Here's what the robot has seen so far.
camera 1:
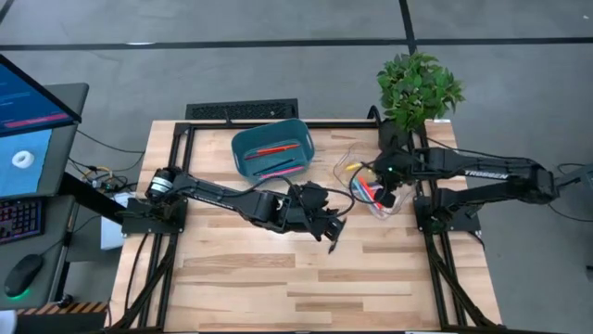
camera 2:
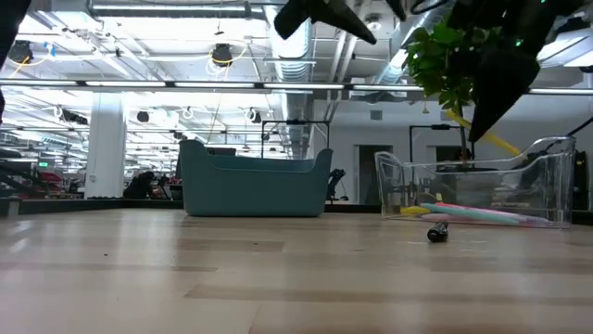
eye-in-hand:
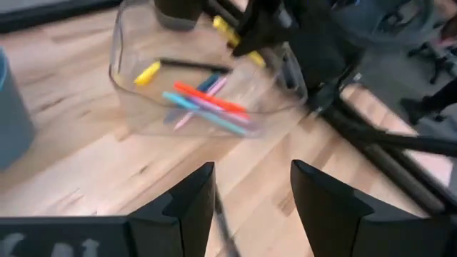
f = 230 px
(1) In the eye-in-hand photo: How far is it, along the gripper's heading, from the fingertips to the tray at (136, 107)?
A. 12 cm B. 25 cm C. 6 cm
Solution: B
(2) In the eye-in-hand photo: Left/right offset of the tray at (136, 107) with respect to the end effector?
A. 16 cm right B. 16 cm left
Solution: B
